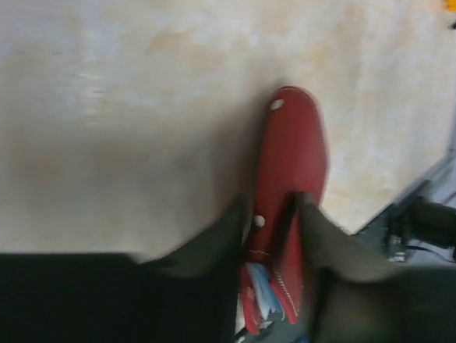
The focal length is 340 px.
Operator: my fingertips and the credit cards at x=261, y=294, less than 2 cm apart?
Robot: no
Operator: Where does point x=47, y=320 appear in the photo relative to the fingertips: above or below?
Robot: below
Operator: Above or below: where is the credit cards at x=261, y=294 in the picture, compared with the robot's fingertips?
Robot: below
